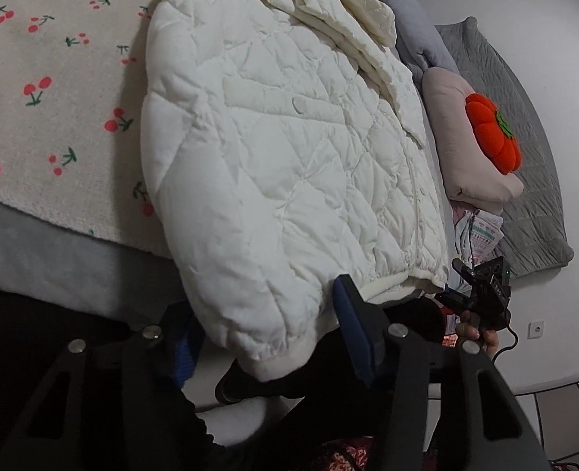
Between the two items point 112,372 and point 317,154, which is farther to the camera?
point 317,154

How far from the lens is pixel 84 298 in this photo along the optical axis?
0.090 m

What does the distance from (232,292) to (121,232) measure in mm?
58

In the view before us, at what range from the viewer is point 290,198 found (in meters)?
0.146

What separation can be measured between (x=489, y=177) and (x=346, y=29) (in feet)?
2.687

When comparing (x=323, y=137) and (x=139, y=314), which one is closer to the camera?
(x=139, y=314)

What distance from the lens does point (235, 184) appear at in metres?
0.097

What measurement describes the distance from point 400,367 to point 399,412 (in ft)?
0.060

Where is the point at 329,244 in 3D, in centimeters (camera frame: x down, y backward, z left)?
(0.5, -14.5, -2.2)

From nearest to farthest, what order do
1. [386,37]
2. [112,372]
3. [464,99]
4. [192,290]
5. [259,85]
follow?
[112,372] < [192,290] < [259,85] < [386,37] < [464,99]

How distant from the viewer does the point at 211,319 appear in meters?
0.089

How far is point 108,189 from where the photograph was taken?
0.097m

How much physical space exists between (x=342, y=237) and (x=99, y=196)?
0.436ft

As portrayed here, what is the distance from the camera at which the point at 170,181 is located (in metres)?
0.086

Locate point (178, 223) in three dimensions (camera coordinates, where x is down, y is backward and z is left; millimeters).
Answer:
(-4, -86, 38)

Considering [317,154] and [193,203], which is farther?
[317,154]

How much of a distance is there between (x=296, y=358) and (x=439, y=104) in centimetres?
102.5

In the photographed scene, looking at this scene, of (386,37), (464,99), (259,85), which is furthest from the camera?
(464,99)

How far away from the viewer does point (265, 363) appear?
0.097 metres

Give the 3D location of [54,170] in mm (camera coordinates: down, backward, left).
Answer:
(-26, -77, 99)

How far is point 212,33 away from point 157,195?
95 millimetres

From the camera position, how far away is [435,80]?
784 mm

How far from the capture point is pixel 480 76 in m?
1.071
